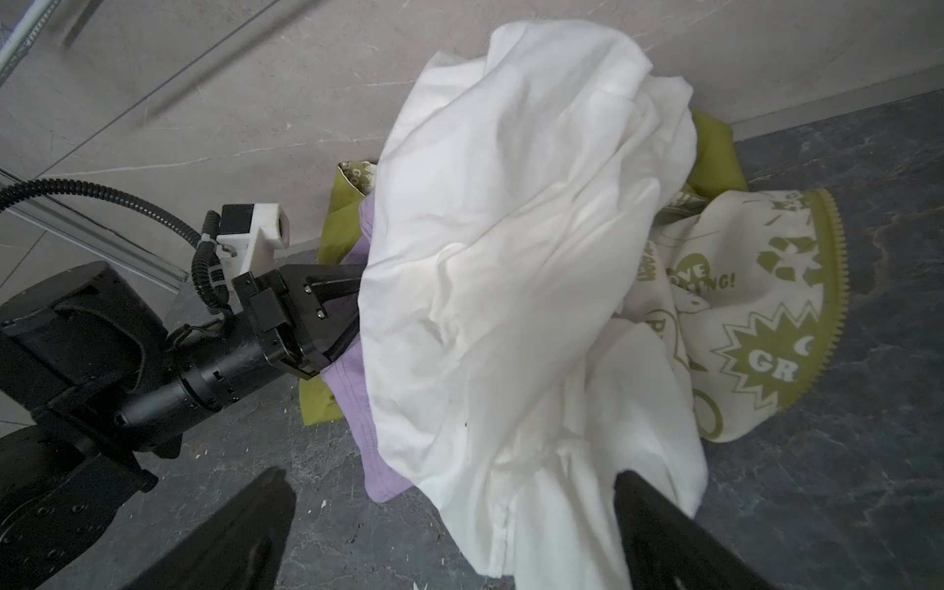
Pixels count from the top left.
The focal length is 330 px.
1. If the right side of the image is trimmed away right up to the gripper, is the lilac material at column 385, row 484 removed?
no
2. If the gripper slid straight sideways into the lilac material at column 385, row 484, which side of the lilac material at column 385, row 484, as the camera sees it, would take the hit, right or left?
right
